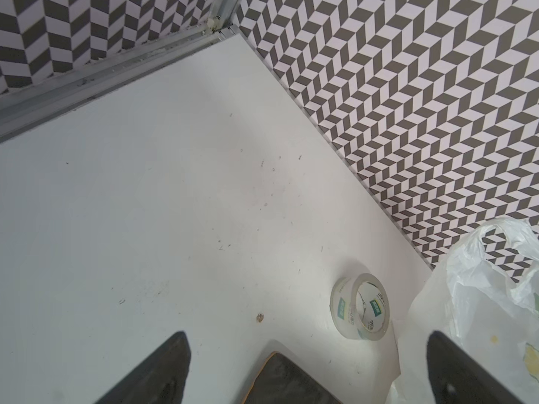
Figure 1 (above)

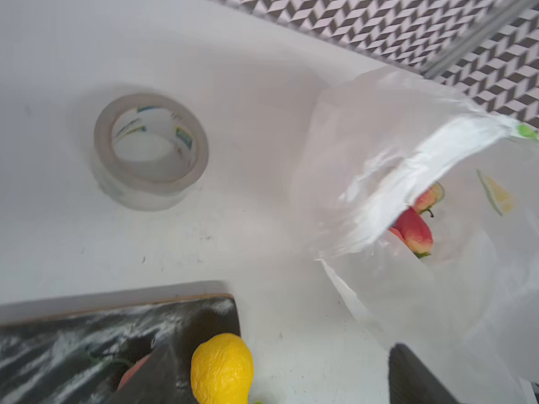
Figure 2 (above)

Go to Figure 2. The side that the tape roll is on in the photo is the left.
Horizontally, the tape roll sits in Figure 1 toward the right.
